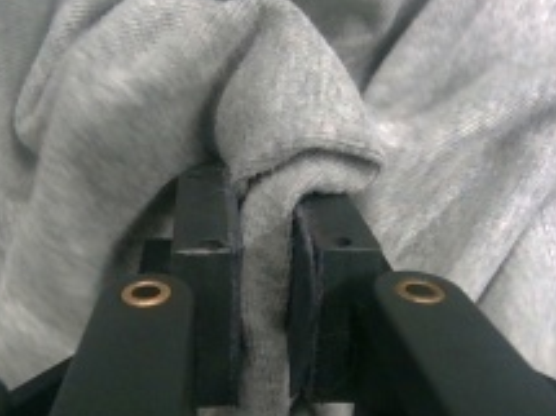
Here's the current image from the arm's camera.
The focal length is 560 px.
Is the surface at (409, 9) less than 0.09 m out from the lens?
No

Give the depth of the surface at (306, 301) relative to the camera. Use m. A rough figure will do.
Roughly 0.09 m from the viewpoint.

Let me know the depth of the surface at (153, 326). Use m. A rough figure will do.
Maybe 0.07 m.

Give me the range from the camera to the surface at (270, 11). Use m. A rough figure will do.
Roughly 0.11 m from the viewpoint.

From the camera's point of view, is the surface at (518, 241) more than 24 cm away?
No

